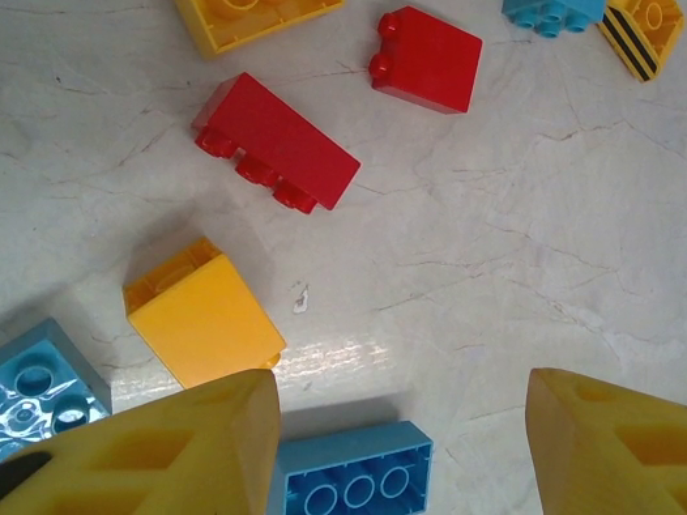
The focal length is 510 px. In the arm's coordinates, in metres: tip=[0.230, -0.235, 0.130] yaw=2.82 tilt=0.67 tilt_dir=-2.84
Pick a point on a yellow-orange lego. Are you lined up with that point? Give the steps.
Yellow-orange lego: pixel (193, 311)
Going straight down, the gripper lands at: (261, 298)
Gap right in the image ≈ -0.020 m
Gap up in the image ≈ -0.001 m
Image right, in the arm's axes = (cos(yaw), sin(yaw)) = (cos(2.82), sin(2.82)) = (-0.949, 0.316)
Image up, in the arm's axes = (-sin(yaw), cos(yaw)) = (-0.316, -0.949)
Move = gap right × image right + gap up × image up = -0.020 × (-0.949, 0.316) + (-0.001) × (-0.316, -0.949) = (0.019, -0.005) m
New position = tip + move = (0.230, -0.235) + (0.019, -0.005) = (0.249, -0.240) m
Length of the move = √(0.019² + (-0.005)²) = 0.01965 m
Lined up (within 0.02 m)? 0.01965 < 0.02, so yes
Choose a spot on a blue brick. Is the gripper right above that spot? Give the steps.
Blue brick: pixel (368, 469)
Going straight down, the gripper lands at: (261, 298)
Gap right in the image ≈ 0.046 m
Gap up in the image ≈ -0.081 m
Image right, in the arm's axes = (cos(yaw), sin(yaw)) = (cos(2.82), sin(2.82)) = (-0.949, 0.316)
Image up, in the arm's axes = (-sin(yaw), cos(yaw)) = (-0.316, -0.949)
Move = gap right × image right + gap up × image up = 0.046 × (-0.949, 0.316) + (-0.081) × (-0.316, -0.949) = (-0.018, 0.091) m
New position = tip + move = (0.230, -0.235) + (-0.018, 0.091) = (0.212, -0.144) m
Length of the move = √((-0.018)² + 0.091²) = 0.093 m
Lined up (within 0.02 m)? 0.093 ≥ 0.02, so no
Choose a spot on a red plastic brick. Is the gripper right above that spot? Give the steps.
Red plastic brick: pixel (290, 158)
Going straight down, the gripper lands at: (261, 298)
Gap right in the image ≈ 0.011 m
Gap up in the image ≈ 0.044 m
Image right, in the arm's axes = (cos(yaw), sin(yaw)) = (cos(2.82), sin(2.82)) = (-0.949, 0.316)
Image up, in the arm's axes = (-sin(yaw), cos(yaw)) = (-0.316, -0.949)
Move = gap right × image right + gap up × image up = 0.011 × (-0.949, 0.316) + 0.044 × (-0.316, -0.949) = (-0.024, -0.038) m
New position = tip + move = (0.230, -0.235) + (-0.024, -0.038) = (0.206, -0.273) m
Length of the move = √((-0.024)² + (-0.038)²) = 0.045 m
Lined up (within 0.02 m)? 0.045 ≥ 0.02, so no
